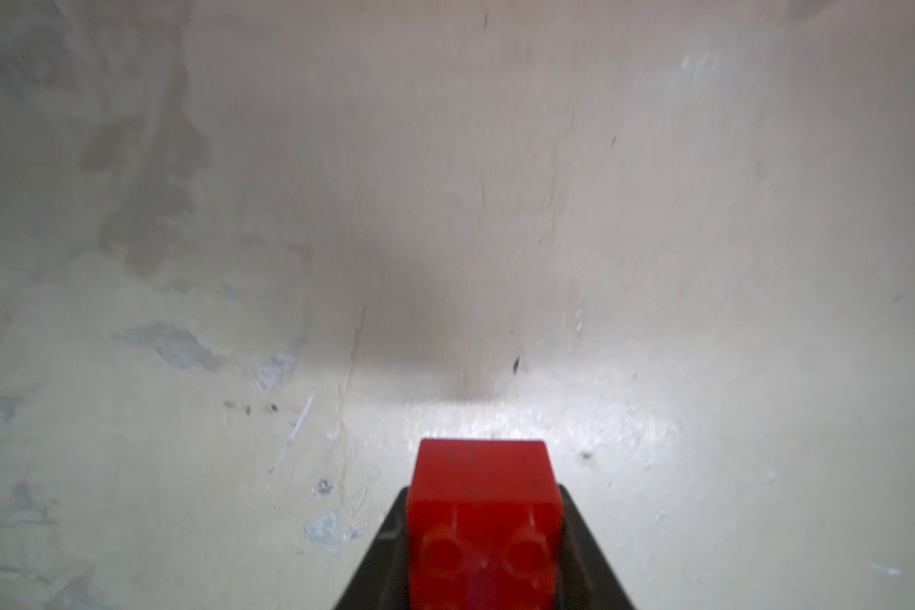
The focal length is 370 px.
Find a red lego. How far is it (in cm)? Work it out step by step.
Pixel: (484, 508)
Edges: (409, 534), (560, 534)
Size in the image = 560 - 409 = 151 px
True size ~ 3.1 cm
Depth = focal length * true size / size in the image = 370 * 3.1 / 151 = 7.6 cm
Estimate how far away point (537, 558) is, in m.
0.07
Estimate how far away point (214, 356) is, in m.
0.15
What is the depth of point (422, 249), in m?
0.14
